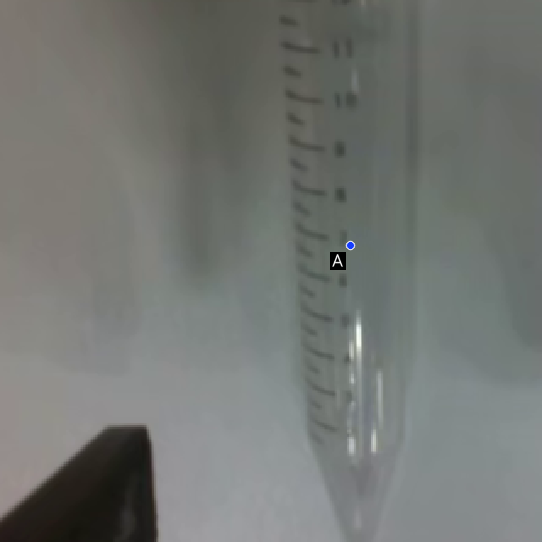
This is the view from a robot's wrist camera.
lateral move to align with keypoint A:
Left: 0.3 centimeters.
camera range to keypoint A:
14.9 centimeters.
